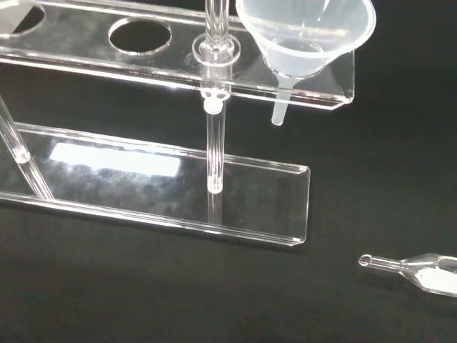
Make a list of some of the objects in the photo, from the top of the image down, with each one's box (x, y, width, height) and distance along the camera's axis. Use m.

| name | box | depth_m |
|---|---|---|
| translucent plastic funnel | [236, 0, 140, 78] | 0.298 |
| clear acrylic rack | [0, 0, 354, 246] | 0.308 |
| clear glass tube | [206, 0, 23, 60] | 0.292 |
| clear glass tube | [206, 101, 20, 93] | 0.366 |
| clear glass tube | [359, 254, 98, 43] | 0.415 |

